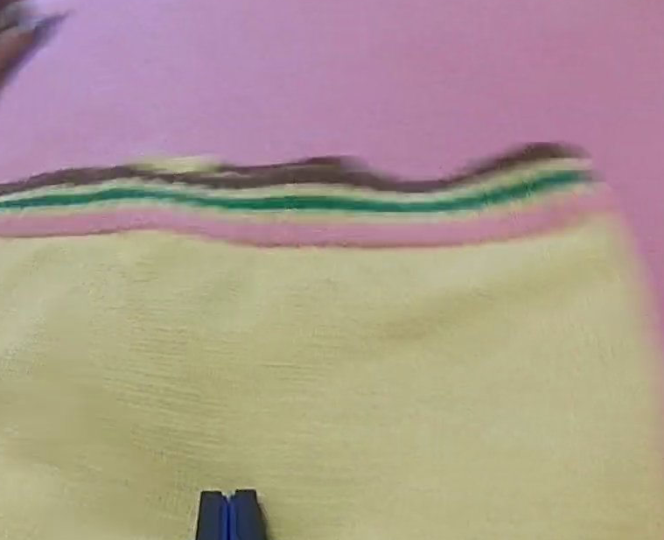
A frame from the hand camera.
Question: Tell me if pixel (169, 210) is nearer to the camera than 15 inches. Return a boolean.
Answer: true

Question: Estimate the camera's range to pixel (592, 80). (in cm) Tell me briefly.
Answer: Along the camera's viewing axis, pixel (592, 80) is 29.8 centimeters out.

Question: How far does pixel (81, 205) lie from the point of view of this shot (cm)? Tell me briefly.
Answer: Measured from the camera, pixel (81, 205) is 19.6 centimeters away.

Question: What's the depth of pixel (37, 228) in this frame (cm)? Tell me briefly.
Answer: The camera sees pixel (37, 228) at a depth of 18.7 centimeters.

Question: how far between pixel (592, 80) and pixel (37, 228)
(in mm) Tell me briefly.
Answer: Measured point to point, pixel (592, 80) and pixel (37, 228) are 320 millimeters apart.

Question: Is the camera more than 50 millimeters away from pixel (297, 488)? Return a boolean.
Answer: true

